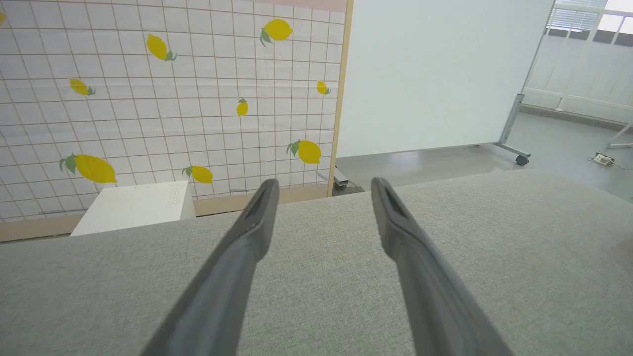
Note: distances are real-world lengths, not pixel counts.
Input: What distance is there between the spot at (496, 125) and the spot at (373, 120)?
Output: roughly 82.8 centimetres
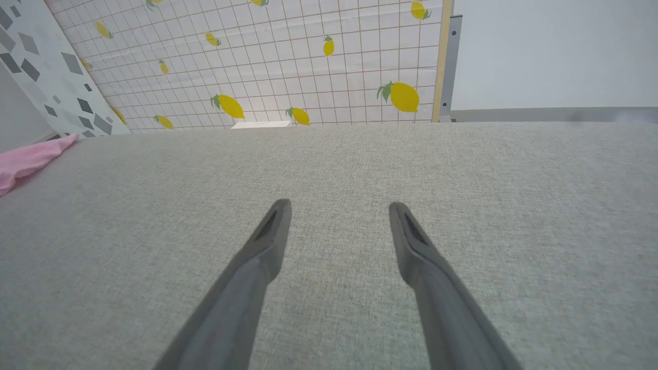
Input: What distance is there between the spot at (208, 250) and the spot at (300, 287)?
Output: roughly 7.2 centimetres
